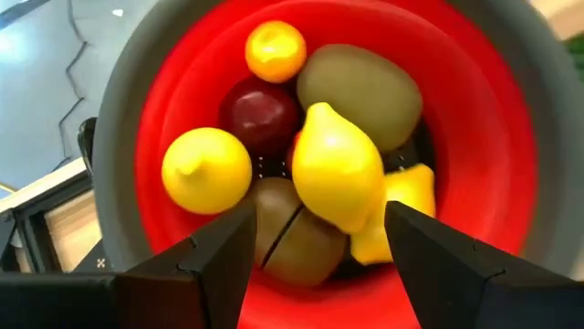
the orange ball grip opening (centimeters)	3.1
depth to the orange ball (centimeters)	14.7
